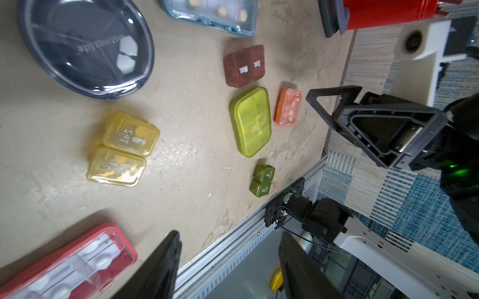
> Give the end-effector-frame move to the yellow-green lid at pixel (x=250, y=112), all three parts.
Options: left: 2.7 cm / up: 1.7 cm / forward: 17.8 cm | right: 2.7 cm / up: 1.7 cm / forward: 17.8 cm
right: 2.7 cm / up: 1.7 cm / forward: 17.8 cm
